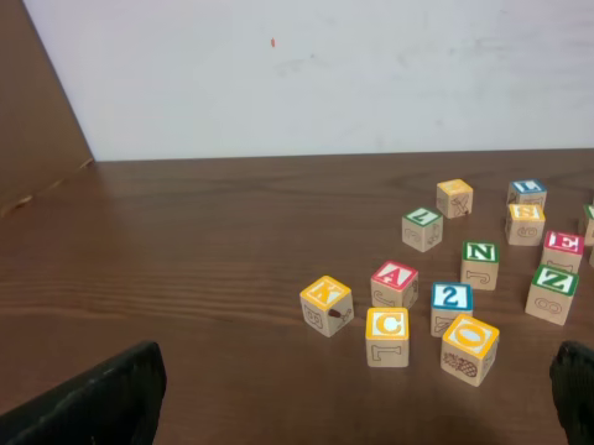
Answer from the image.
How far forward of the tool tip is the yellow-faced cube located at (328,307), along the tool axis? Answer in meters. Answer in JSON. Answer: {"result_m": 0.172}
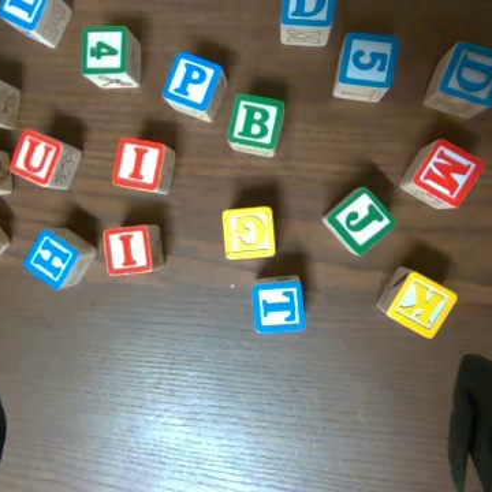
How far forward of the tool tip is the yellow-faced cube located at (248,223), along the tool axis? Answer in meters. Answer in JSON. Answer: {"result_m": 0.179}
